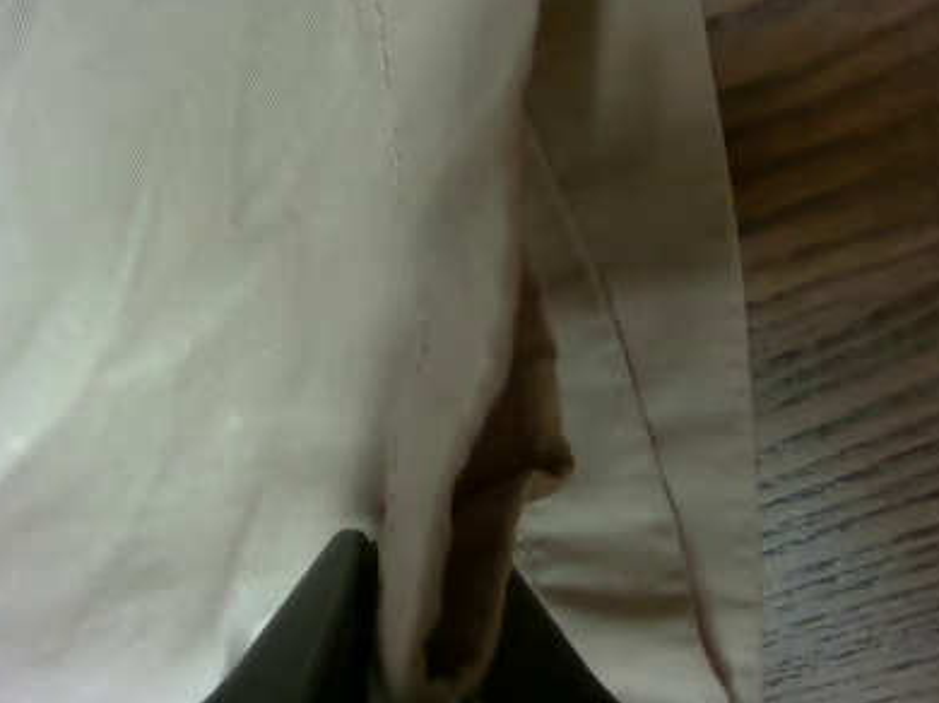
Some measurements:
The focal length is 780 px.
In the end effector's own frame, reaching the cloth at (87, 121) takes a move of 5.8 cm to the left, 4.1 cm up and 6.6 cm forward.
